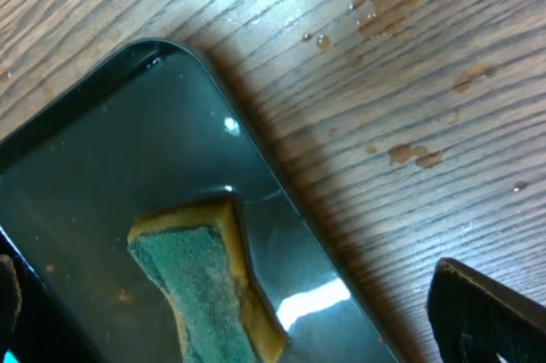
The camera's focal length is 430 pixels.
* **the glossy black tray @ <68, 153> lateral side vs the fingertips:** Left
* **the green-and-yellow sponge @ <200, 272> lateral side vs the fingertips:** Left
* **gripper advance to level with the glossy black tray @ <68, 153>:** 13.6 cm
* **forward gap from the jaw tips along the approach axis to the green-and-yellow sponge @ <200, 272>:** 9.0 cm
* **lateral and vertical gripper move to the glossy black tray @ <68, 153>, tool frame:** Left by 8.5 cm and down by 4.3 cm
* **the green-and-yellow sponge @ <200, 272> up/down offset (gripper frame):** Down by 8.4 cm
